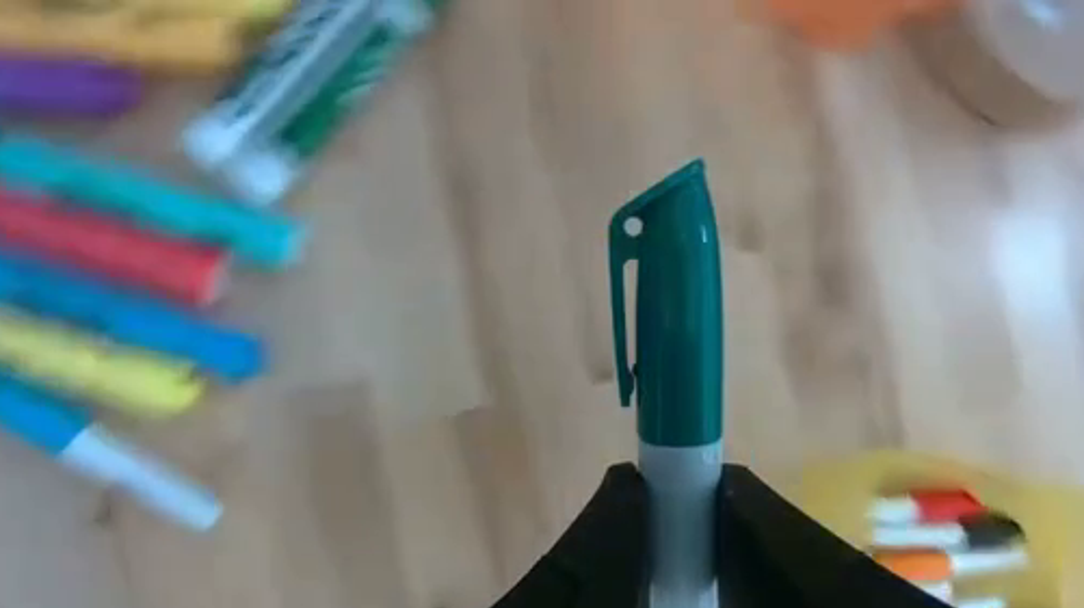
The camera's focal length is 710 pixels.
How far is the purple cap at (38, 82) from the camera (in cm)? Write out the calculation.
Actual size ≈ 1.8 cm
Endpoints: (36, 112), (40, 58)
Apparent size = √((40 − 36)² + (112 − 58)²) = 54 px
Distance from the camera = focal length × actual size ÷ apparent size = 710 × 1.8 ÷ 54 = 23.7 cm
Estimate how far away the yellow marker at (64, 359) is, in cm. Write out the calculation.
Actual size ≈ 2.0 cm
Endpoints: (57, 387), (74, 329)
Apparent size = √((74 − 57)² + (387 − 329)²) = 60 px
Distance from the camera = focal length × actual size ÷ apparent size = 710 × 2.0 ÷ 60 = 23.7 cm
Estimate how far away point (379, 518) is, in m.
0.264
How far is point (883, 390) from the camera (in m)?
0.332
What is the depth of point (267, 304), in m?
0.255
